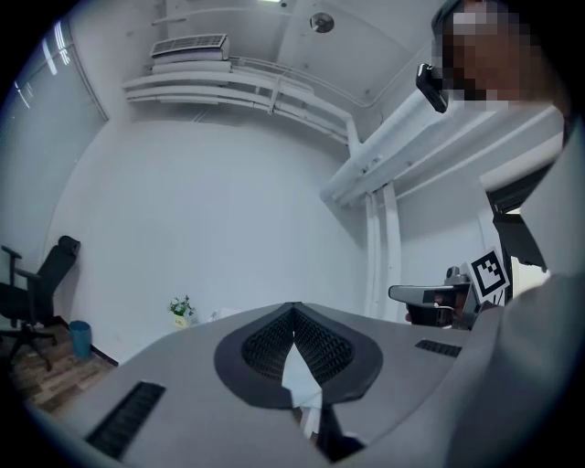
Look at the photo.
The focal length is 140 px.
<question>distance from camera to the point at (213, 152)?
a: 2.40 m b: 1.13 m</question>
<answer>b: 1.13 m</answer>
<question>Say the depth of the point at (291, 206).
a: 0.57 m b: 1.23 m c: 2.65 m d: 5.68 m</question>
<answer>b: 1.23 m</answer>
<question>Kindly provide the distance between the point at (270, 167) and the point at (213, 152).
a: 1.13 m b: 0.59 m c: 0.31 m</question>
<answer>b: 0.59 m</answer>
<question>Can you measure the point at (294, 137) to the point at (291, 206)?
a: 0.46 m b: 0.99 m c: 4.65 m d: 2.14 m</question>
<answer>b: 0.99 m</answer>
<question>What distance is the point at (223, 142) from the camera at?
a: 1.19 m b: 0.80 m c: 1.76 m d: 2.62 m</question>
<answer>a: 1.19 m</answer>
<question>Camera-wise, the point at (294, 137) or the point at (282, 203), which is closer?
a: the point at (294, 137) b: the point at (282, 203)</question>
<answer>b: the point at (282, 203)</answer>
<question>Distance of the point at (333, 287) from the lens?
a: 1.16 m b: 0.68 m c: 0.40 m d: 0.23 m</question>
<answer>a: 1.16 m</answer>
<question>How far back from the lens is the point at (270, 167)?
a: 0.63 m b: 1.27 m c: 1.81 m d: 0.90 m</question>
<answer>b: 1.27 m</answer>
